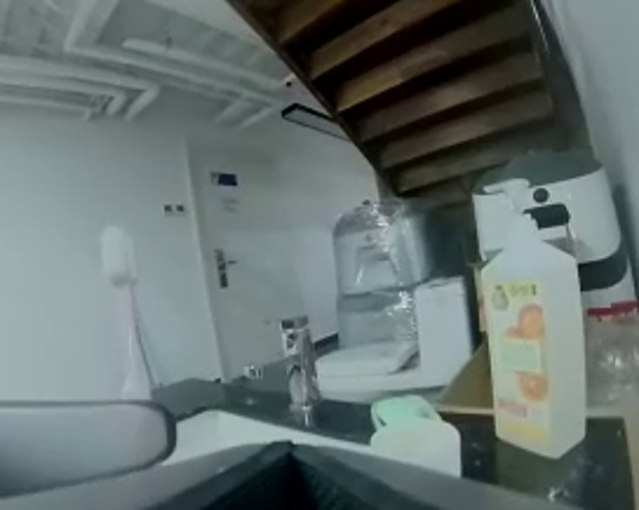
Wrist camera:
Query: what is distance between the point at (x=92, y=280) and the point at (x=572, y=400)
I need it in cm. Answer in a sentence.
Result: The direct distance between the point at (x=92, y=280) and the point at (x=572, y=400) works out to 260 cm.
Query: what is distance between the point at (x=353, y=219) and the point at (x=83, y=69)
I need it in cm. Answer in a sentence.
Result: The direct distance between the point at (x=353, y=219) and the point at (x=83, y=69) works out to 193 cm.
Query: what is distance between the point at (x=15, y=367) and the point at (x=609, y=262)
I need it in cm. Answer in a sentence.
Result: The direct distance between the point at (x=15, y=367) and the point at (x=609, y=262) works out to 305 cm.
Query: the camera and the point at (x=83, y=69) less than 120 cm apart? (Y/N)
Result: N
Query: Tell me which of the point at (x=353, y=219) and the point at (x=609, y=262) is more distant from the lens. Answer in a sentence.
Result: Seen from the camera, of the point at (x=353, y=219) and the point at (x=609, y=262) the further one is the point at (x=353, y=219).
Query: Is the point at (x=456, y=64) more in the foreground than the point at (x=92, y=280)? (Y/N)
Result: Y
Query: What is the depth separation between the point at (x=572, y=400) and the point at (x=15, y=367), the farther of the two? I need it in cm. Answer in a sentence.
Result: Relative to the camera, the point at (x=15, y=367) is deeper than the point at (x=572, y=400) by 140 cm.
